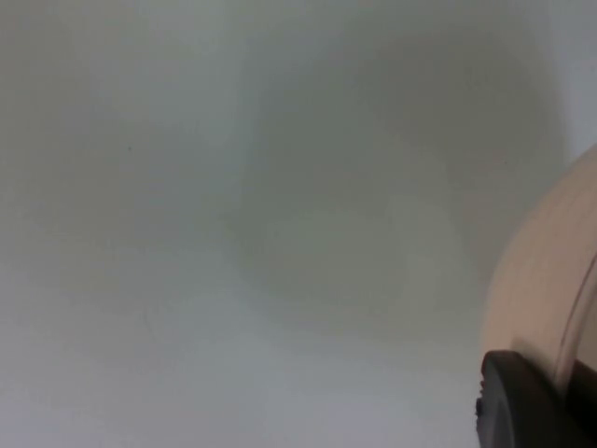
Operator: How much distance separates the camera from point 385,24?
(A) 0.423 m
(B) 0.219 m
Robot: B
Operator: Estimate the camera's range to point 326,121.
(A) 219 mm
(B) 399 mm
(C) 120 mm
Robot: A
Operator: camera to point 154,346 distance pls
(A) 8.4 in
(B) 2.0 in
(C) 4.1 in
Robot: A
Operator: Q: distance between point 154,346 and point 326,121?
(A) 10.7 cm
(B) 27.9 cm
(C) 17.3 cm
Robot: A
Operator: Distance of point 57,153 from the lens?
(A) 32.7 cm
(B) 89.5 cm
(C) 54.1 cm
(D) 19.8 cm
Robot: D
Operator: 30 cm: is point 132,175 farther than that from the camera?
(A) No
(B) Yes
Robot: A
